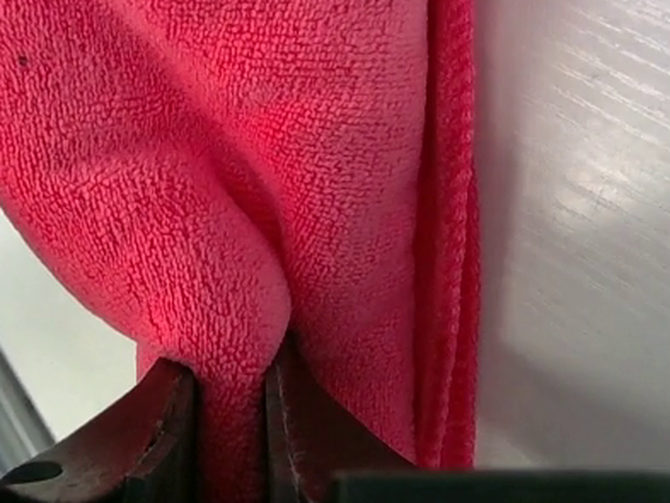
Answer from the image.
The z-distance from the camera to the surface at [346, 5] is 0.105 m.
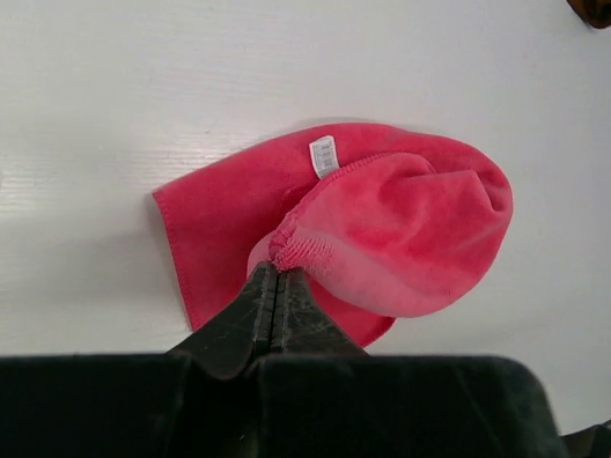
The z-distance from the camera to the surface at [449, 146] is 0.371 m.
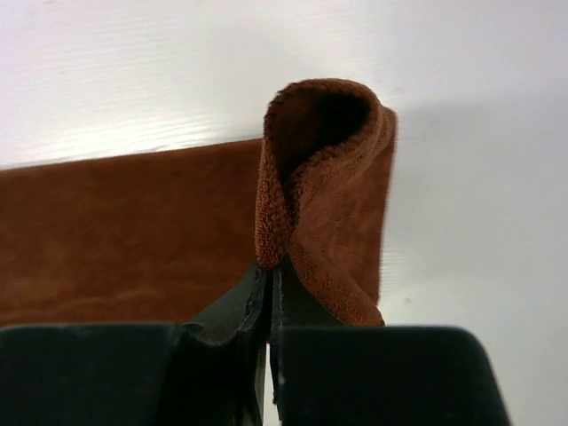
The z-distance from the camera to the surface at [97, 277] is 0.288 m.
